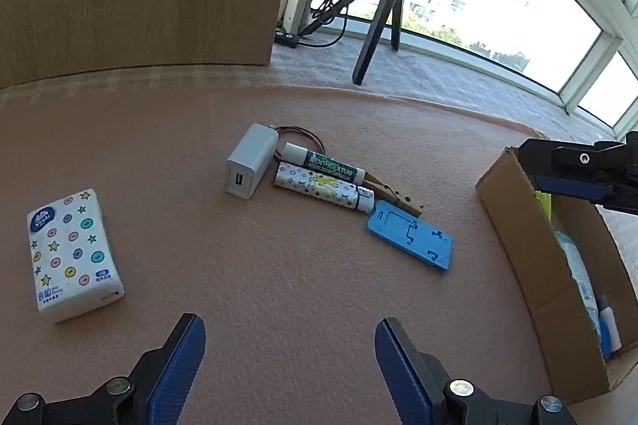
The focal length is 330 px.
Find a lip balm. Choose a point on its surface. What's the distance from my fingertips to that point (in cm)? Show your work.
Where the fingertips would meet: pixel (289, 318), depth ≈ 13.1 cm
Lip balm: pixel (292, 177), depth ≈ 25.8 cm
Ahead = object depth - fingertip depth = 25.8 - 13.1 = 12.7 cm
Right of the fingertips ≈ 0.2 cm
Down from the fingertips ≈ -7.8 cm
Distance = √(ahead² + right² + down²) = √(12.7² + 0.2² + (-7.8)²) = 14.9 cm
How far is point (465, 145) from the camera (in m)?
0.374
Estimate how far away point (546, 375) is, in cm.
21.9
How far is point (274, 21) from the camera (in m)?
0.325
